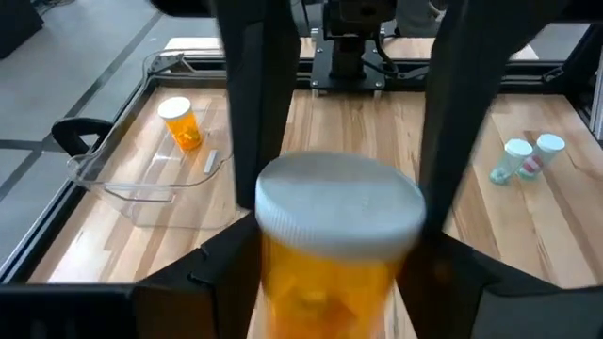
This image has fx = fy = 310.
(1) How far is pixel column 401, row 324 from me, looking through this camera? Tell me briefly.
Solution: The camera is separated from pixel column 401, row 324 by 30.5 centimetres.
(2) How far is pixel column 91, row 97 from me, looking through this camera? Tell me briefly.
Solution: The camera is separated from pixel column 91, row 97 by 210.7 centimetres.
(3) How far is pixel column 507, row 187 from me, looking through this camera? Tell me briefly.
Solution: The camera is separated from pixel column 507, row 187 by 39.8 centimetres.
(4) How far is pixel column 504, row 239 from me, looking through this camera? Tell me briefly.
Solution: The camera is separated from pixel column 504, row 239 by 35.4 centimetres.
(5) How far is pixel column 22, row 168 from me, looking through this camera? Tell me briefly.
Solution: The camera is separated from pixel column 22, row 168 by 171.5 centimetres.
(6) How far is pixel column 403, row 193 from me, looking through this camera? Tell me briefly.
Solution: The camera is separated from pixel column 403, row 193 by 8.5 centimetres.
